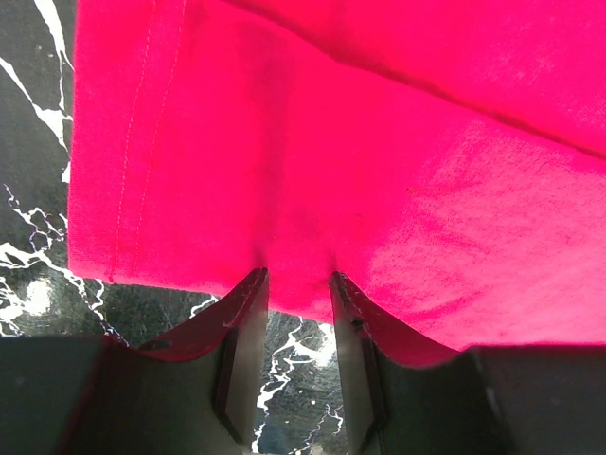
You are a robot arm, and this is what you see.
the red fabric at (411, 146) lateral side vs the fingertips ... right
